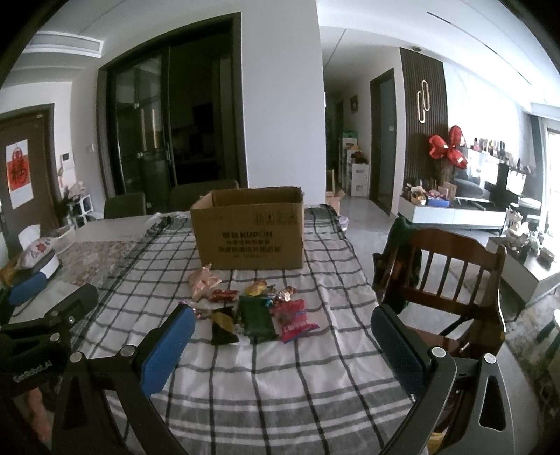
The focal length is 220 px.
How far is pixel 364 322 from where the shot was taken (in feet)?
1.043

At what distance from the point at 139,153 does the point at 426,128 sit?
3.125 m

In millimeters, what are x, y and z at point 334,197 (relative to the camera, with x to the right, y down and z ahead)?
(492, -423, 2036)

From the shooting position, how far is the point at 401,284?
532mm

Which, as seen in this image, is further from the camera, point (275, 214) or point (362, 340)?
point (275, 214)

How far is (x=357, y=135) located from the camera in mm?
3711

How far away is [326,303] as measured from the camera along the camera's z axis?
35.5 centimetres

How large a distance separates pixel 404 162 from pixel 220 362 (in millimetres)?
2679

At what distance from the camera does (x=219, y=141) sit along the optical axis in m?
1.638

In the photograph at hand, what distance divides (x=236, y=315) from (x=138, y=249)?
478 millimetres

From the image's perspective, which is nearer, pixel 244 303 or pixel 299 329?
pixel 299 329

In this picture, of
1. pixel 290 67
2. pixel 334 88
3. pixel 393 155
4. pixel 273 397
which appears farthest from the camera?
pixel 334 88

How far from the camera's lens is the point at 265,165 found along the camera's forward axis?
153.6 cm

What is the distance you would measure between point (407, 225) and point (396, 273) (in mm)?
135

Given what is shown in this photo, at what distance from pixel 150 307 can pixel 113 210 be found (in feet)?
3.207

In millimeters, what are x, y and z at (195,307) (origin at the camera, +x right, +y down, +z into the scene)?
(-158, 120, 355)

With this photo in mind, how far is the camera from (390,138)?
2.558 m

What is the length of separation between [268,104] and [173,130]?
2.857 ft

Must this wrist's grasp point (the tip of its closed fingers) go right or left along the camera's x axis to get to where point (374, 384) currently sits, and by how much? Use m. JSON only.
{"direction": "right", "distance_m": 0.116}

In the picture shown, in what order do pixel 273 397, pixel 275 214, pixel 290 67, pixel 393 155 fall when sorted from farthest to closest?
pixel 393 155 > pixel 290 67 > pixel 275 214 > pixel 273 397

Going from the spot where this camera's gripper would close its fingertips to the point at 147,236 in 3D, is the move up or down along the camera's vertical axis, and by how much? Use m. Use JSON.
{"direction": "up", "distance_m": 0.052}

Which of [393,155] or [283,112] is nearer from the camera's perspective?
[283,112]

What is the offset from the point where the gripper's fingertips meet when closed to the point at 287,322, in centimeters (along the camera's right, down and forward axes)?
(0.5, 8.7, 18.4)

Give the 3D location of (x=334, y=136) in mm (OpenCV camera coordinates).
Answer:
(1050, -2152, 4002)

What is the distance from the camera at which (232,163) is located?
1654 millimetres

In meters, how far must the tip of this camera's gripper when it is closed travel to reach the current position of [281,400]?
0.177

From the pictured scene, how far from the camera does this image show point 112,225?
846 millimetres
